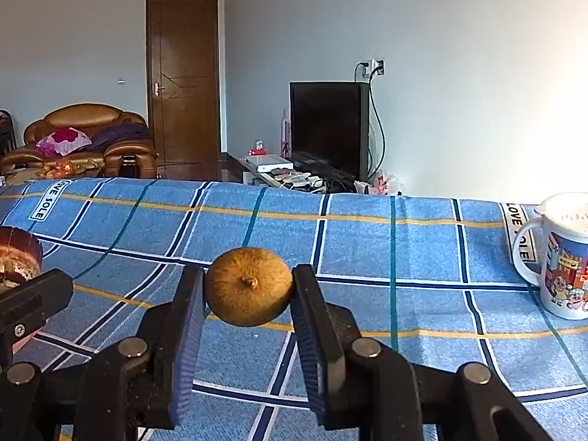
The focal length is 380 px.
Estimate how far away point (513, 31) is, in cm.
89.8
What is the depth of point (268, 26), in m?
2.98
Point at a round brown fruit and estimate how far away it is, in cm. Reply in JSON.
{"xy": [250, 294], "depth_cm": 10.5}
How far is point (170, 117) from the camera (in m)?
4.46
